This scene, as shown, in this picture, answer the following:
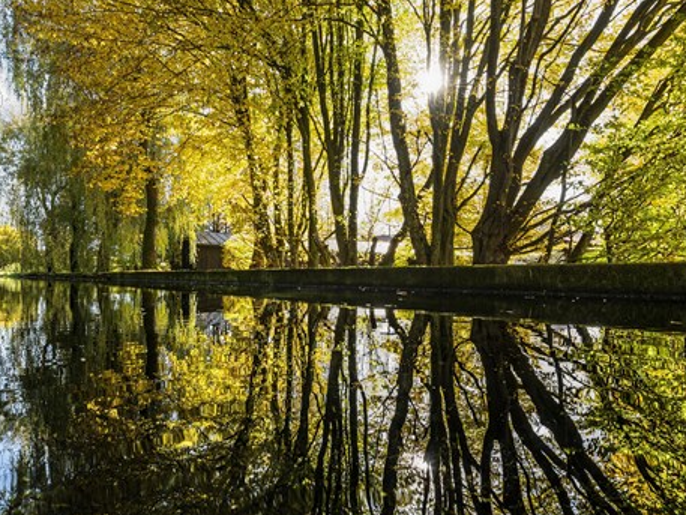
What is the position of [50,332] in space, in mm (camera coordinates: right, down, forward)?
(-2547, 655, 4346)

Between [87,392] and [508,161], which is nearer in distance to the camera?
[87,392]

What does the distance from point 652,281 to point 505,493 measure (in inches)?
192

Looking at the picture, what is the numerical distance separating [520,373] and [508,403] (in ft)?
1.65

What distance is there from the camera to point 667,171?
21.9 ft

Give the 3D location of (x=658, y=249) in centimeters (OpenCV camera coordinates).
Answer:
(422, -10, 738)

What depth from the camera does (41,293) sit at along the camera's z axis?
40.8ft

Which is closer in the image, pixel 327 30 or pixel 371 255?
pixel 327 30

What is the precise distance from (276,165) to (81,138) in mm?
4739

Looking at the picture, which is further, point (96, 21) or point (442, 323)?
point (96, 21)

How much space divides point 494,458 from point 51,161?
77.4 ft

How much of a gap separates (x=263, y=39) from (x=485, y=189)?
7803mm

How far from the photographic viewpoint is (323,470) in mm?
1357

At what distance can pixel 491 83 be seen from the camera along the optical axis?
312 inches

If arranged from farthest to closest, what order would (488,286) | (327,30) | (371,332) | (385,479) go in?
(327,30)
(488,286)
(371,332)
(385,479)

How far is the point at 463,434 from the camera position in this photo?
1602 mm

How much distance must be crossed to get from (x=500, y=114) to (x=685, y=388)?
12.0 metres

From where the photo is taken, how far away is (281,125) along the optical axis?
1260 centimetres

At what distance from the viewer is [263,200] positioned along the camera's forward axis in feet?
43.7

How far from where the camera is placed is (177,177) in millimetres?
17540

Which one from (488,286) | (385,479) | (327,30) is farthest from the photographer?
(327,30)

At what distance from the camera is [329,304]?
643 cm

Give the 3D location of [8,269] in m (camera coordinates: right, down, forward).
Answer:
(-34.27, 1.24, 50.72)
